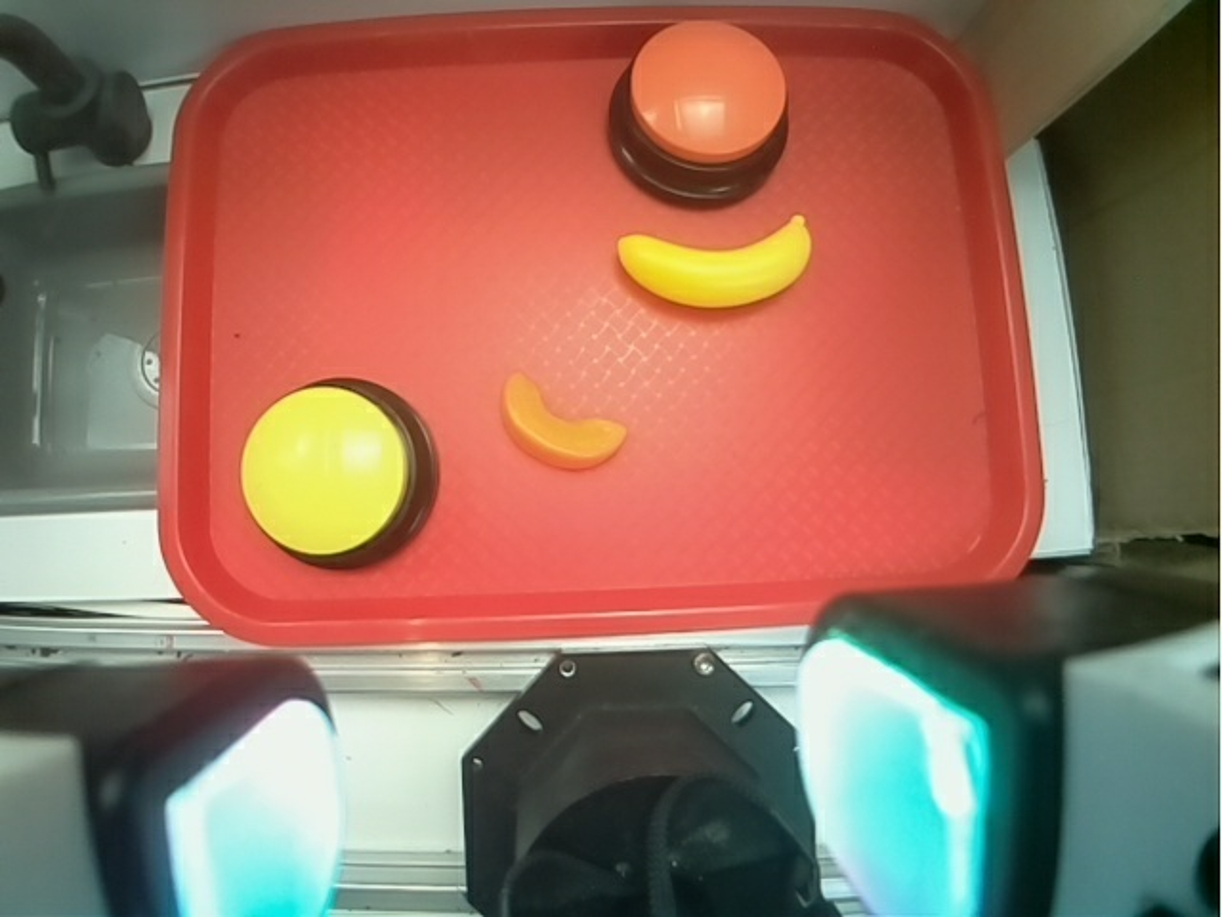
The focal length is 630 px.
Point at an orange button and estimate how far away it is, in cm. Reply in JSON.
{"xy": [701, 106], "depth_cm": 27.2}
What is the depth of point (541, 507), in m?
0.29
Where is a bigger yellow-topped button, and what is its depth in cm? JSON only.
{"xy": [331, 472], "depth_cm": 25.5}
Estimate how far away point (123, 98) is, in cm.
28.8
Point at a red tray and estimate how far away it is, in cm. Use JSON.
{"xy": [384, 211], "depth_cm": 30.0}
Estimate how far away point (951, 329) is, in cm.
29.7
